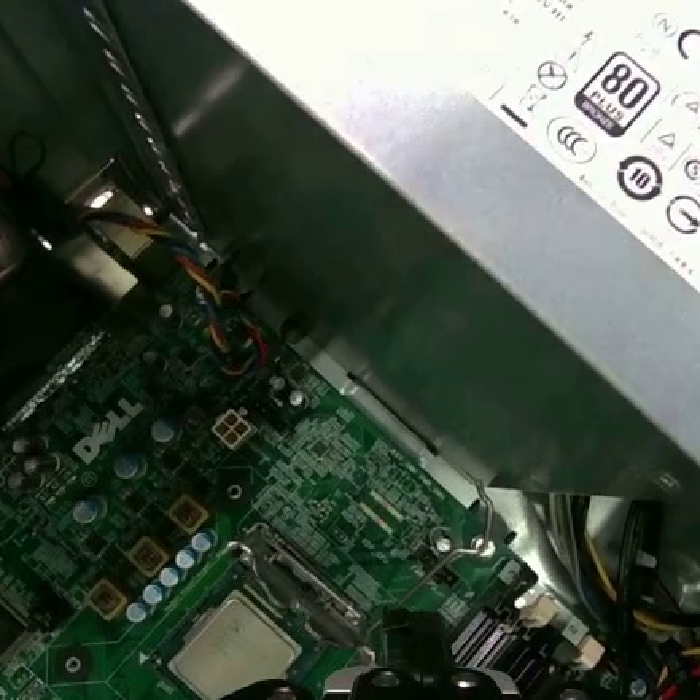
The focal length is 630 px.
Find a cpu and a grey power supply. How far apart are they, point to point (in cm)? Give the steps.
Cpu: pixel (229, 649), depth ≈ 20.2 cm
Grey power supply: pixel (503, 239), depth ≈ 8.6 cm
Offset across the image ≈ 12.3 cm
Depth offset = 20.2 - 8.6 = 11.6 cm
Distance = √(offset across the image² + depth offset²) = √(12.3² + 11.6²) = 16.9 cm
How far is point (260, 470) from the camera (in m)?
0.22
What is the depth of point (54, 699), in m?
0.20
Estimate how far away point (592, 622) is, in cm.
21.9
